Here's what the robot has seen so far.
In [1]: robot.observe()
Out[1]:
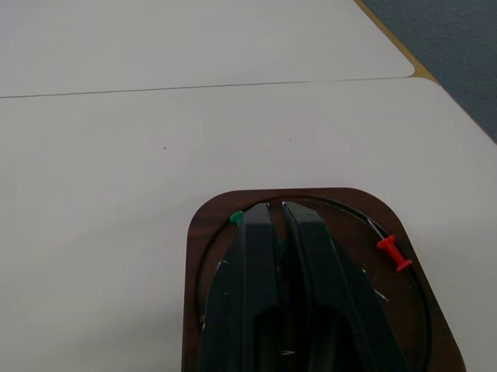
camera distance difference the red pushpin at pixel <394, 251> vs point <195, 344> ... 2.4 cm
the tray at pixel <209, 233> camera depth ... 12.9 cm
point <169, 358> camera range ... 11.3 cm
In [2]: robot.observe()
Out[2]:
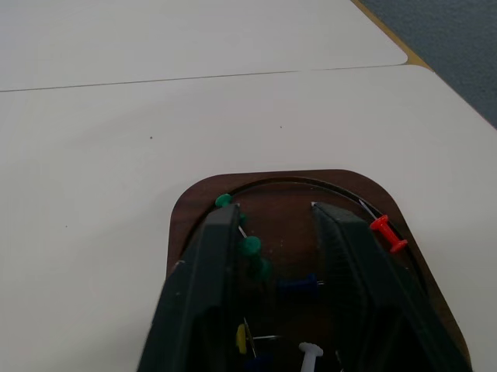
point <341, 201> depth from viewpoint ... 13.7 cm
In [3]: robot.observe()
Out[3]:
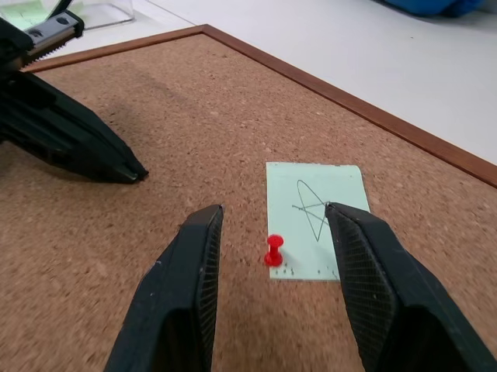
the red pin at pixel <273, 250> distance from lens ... 12.8 cm
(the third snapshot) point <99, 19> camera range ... 40.6 cm
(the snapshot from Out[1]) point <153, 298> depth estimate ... 12.7 cm
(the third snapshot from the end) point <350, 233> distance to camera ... 13.9 cm
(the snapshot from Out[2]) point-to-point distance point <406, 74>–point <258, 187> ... 17.2 cm
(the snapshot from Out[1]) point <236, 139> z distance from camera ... 18.4 cm
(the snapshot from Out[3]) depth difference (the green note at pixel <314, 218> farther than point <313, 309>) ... 3.2 cm
